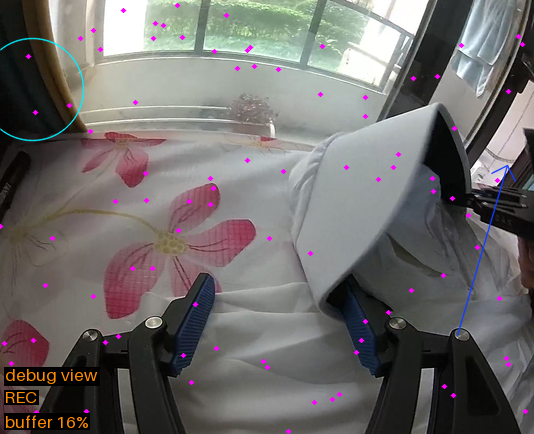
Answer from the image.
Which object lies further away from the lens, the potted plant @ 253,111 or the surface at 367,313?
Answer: the potted plant @ 253,111
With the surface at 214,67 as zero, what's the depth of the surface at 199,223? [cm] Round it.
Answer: about -110cm
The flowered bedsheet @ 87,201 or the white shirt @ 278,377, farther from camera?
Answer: the flowered bedsheet
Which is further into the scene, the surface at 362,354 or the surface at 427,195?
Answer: the surface at 427,195
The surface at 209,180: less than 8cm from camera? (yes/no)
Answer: no
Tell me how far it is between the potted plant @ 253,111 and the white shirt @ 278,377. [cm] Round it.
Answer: about 152cm
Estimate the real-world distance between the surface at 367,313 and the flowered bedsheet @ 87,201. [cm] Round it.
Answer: about 18cm
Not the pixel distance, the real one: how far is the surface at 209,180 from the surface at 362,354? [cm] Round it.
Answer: about 15cm
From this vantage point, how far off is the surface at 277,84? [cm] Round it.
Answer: about 140cm
